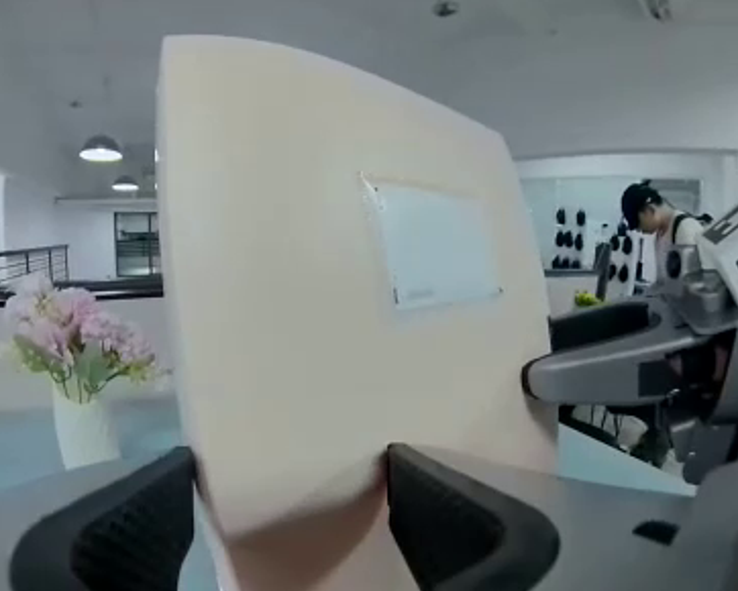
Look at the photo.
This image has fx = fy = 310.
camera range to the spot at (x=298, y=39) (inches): 116
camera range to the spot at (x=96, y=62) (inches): 84
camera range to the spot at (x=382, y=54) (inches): 134
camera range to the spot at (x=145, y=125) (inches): 150
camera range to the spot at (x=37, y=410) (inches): 15
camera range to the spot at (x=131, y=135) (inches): 156
